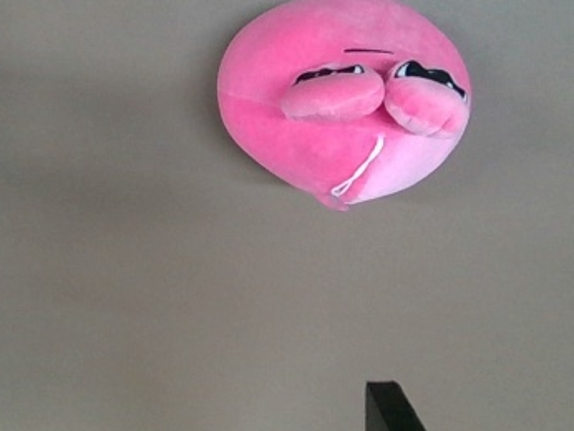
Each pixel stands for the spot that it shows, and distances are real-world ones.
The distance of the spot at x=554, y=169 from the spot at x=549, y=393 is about 221mm.
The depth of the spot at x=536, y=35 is 547mm.
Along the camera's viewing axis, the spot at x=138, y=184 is 564mm out.
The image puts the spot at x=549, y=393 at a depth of 653mm.
